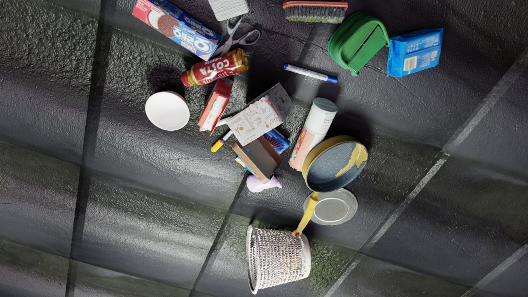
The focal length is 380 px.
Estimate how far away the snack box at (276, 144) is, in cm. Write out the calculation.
Edges: (243, 167), (283, 135)
Physical span parallel to the image plane ~ 15.1 cm
Span in the image = sqrt((283 - 243)**2 + (167 - 135)**2) = 51 px
Distance = focal length * physical span / span in the image = 380 * 15.1 / 51 = 112.5 cm
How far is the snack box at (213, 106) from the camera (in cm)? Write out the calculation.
Edges: (229, 78), (202, 131)
Physical span parallel to the image plane ~ 15.5 cm
Span in the image = sqrt((229 - 202)**2 + (131 - 78)**2) = 59 px
Distance = focal length * physical span / span in the image = 380 * 15.5 / 59 = 99.8 cm
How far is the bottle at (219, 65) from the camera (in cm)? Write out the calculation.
Edges: (181, 79), (247, 57)
Physical span parallel to the image plane ~ 17.8 cm
Span in the image = sqrt((247 - 181)**2 + (79 - 57)**2) = 70 px
Distance = focal length * physical span / span in the image = 380 * 17.8 / 70 = 96.6 cm
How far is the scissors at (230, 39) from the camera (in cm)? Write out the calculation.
Edges: (213, 52), (261, 36)
Physical span parallel to the image plane ~ 12.6 cm
Span in the image = sqrt((261 - 213)**2 + (52 - 36)**2) = 51 px
Distance = focal length * physical span / span in the image = 380 * 12.6 / 51 = 93.9 cm
